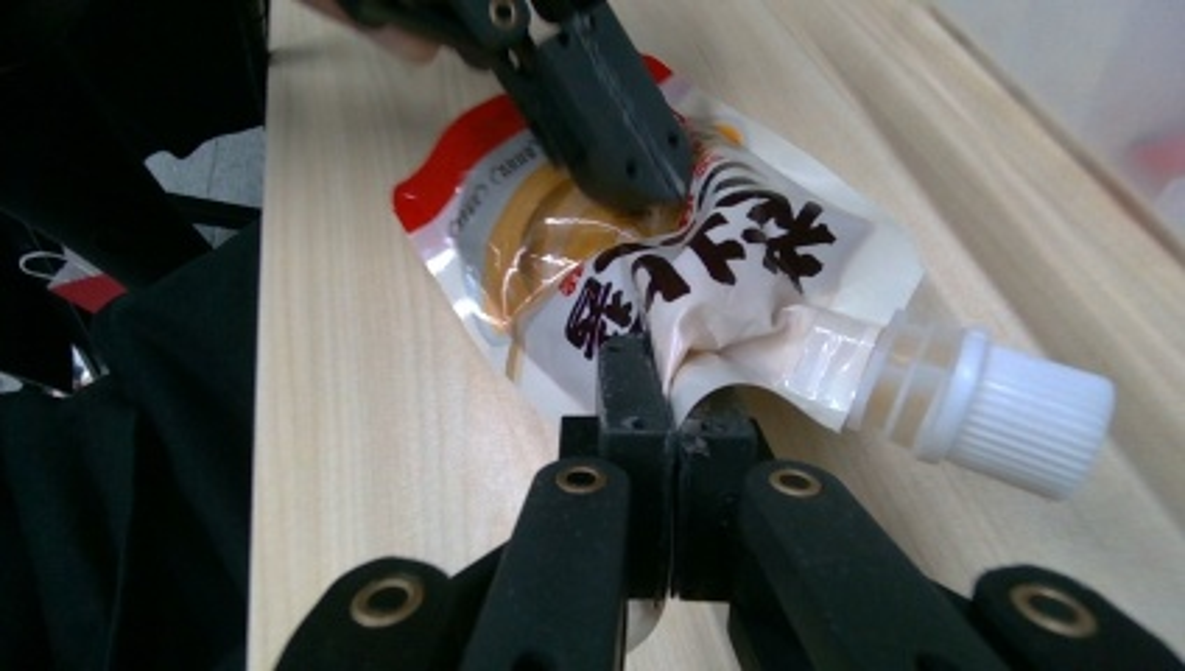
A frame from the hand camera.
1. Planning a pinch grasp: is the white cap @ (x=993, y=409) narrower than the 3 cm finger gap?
yes
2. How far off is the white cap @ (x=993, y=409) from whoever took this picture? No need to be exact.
roughly 8 cm
